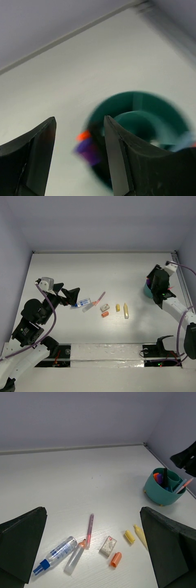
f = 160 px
- the orange highlighter at (83, 135) forward separation from the gripper tips along the tool axis: 0.02 m
